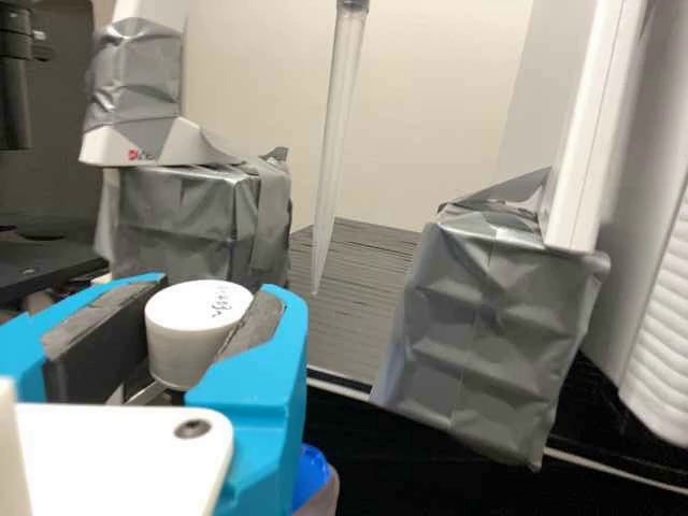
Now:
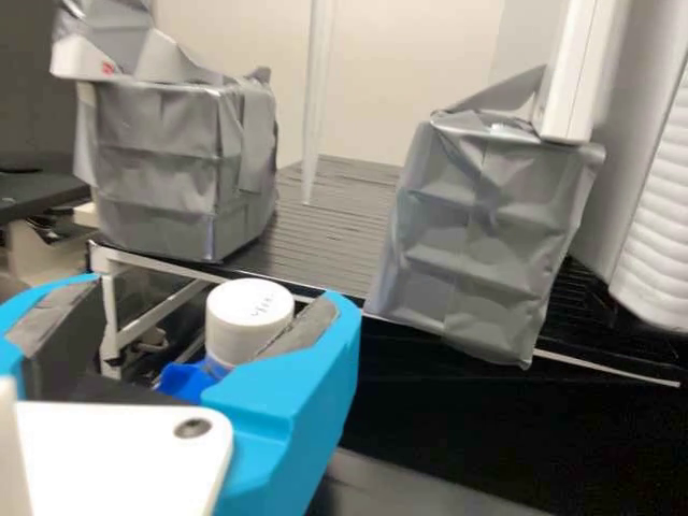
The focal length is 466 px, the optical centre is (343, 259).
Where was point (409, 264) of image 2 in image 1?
[415, 358]
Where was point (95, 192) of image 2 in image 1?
[113, 268]
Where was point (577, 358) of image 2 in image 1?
[589, 460]
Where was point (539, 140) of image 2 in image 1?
[543, 247]
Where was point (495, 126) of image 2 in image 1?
[500, 230]
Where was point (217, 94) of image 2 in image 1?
[235, 182]
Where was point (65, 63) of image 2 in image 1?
[93, 153]
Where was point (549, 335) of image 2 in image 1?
[561, 434]
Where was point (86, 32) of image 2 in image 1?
[115, 123]
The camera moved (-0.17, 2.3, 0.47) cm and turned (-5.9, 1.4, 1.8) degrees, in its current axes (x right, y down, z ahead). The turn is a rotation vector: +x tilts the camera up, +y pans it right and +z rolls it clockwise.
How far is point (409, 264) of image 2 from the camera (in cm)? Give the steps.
In image 1: (415, 358)
Lens distortion: small
Without the rotation = (415, 358) rotated by (5.9, -1.4, -1.8) degrees = (405, 306)
Disparity in y = 306 - 264 = 42 px
Pixels from centre = 306 - 259 = 47 px
Depth = (focal length * move down - pixels from centre * move ahead) / disparity = (466 * 2.3 - 47 * 0.47) / 42 = (1071.8 - 22.09) / 42 = 1049.71 / 42 = 25.0 cm
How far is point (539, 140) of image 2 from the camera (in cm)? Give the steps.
In image 1: (543, 247)
Lens distortion: small
Without the rotation = (543, 247) rotated by (5.9, -1.4, -1.8) degrees = (530, 193)
Disparity in y = 193 - 140 = 53 px
Pixels from centre = 193 - 259 = -66 px
Depth = (focal length * move down - pixels from centre * move ahead) / disparity = (466 * 2.3 - (-66) * 0.47) / 53 = (1071.8 - (-31.02)) / 53 = 1102.82 / 53 = 20.8 cm
